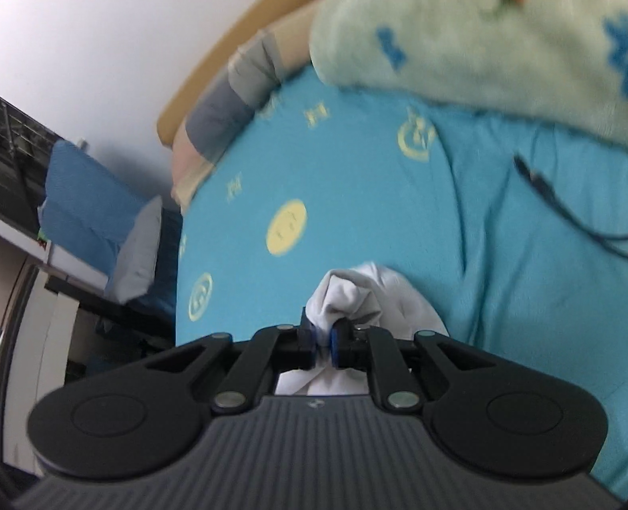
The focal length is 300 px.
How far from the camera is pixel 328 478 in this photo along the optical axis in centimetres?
3.7

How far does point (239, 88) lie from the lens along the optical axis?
57.4cm

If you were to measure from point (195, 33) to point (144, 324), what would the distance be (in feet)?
3.238

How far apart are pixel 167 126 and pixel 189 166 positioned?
0.373 metres

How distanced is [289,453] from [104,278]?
1.965m

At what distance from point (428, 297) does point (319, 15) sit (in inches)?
14.56

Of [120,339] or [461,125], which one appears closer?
[461,125]

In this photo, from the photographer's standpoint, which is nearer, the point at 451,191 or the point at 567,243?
the point at 567,243

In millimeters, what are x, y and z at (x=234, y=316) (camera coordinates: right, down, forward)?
(-99, 77, 359)

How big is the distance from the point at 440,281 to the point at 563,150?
0.159 meters

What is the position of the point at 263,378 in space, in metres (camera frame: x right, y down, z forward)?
(-0.013, 0.031, 0.069)

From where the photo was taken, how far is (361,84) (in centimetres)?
34.1

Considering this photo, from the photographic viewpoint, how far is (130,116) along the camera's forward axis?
2.988ft

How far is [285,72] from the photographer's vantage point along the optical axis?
1.820 feet

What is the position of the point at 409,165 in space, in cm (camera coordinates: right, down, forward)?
(9.3, -8.7, 26.9)

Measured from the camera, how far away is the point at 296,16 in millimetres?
507

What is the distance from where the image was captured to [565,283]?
0.145m

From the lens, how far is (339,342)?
0.101 metres

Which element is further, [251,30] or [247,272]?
[251,30]

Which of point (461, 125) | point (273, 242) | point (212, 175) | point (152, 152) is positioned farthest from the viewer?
point (152, 152)

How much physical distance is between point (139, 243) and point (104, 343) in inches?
29.39

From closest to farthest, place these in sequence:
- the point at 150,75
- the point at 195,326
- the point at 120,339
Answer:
the point at 195,326 < the point at 150,75 < the point at 120,339

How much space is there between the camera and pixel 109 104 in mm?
847
